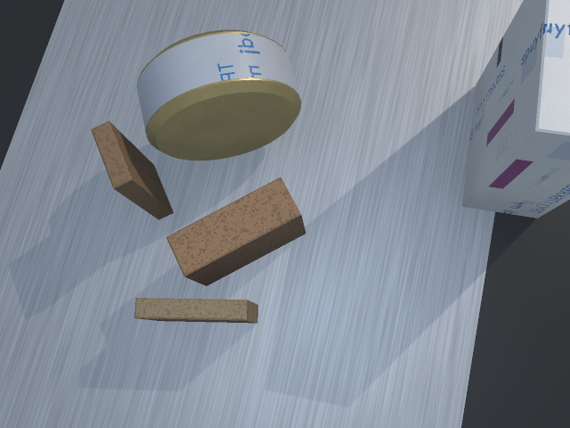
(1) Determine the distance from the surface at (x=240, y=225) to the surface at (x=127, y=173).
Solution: 6.0 cm
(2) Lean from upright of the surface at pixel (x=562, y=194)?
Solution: 0°
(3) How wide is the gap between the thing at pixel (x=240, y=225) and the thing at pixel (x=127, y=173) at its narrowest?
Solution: 2.7 cm
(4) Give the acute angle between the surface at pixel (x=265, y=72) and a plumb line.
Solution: 48°
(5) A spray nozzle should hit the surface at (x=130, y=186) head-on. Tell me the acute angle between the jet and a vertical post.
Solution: 90°
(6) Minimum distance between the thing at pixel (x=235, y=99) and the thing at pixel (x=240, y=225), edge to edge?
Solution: 3.5 cm
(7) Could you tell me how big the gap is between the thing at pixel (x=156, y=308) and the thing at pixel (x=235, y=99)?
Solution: 8.0 cm
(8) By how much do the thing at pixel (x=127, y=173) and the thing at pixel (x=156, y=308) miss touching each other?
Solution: 5.0 cm
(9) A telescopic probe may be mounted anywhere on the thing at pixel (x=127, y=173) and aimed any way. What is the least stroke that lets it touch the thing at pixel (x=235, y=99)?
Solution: 1.0 cm
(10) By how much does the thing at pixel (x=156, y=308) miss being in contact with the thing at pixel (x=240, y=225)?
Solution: 1.0 cm
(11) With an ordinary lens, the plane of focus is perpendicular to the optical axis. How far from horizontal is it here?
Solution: 15°
